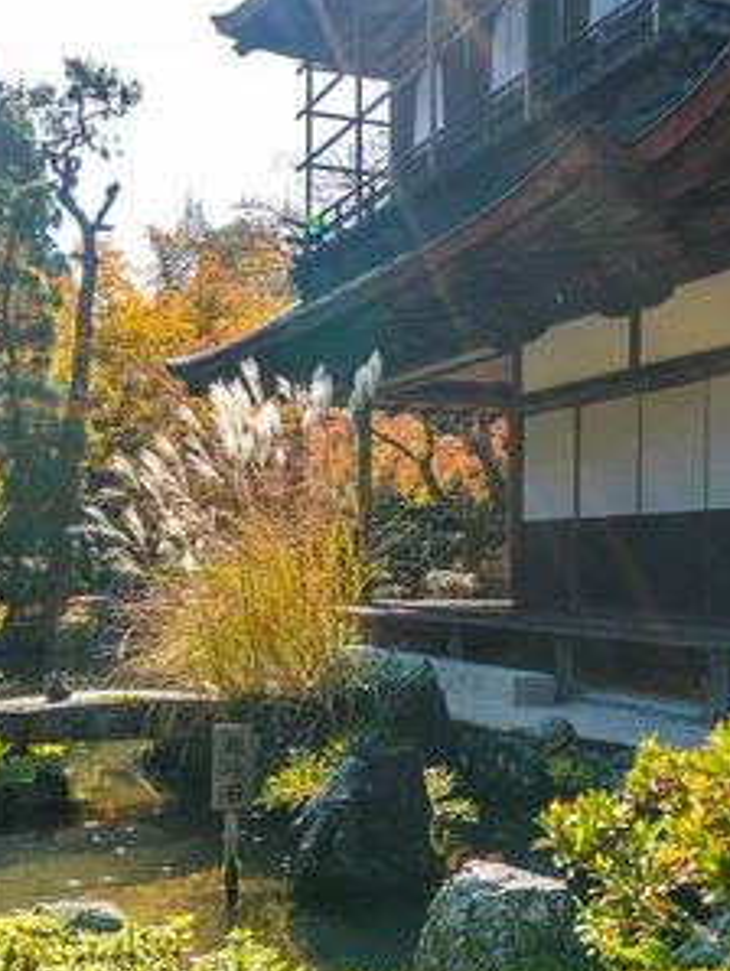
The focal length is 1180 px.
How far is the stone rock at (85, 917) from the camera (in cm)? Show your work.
Edge pixels: (35, 910), (125, 921)
Physical size ~ 27.9 cm
Apparent size = sqrt((125 - 35)**2 + (921 - 910)**2) = 91 px
Depth = focal length * physical size / apparent size = 1180 * 27.9 / 91 = 361.8 cm
